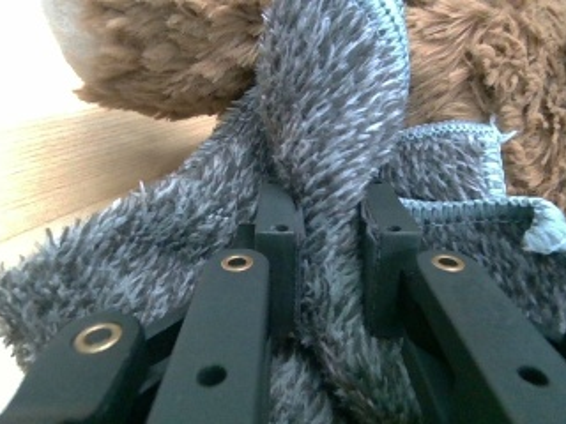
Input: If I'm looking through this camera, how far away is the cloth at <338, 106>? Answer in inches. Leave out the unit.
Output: 3.7
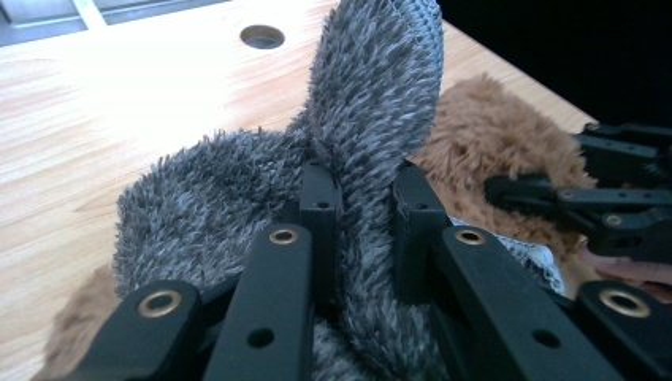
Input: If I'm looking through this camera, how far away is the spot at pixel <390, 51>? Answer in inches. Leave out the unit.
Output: 3.7
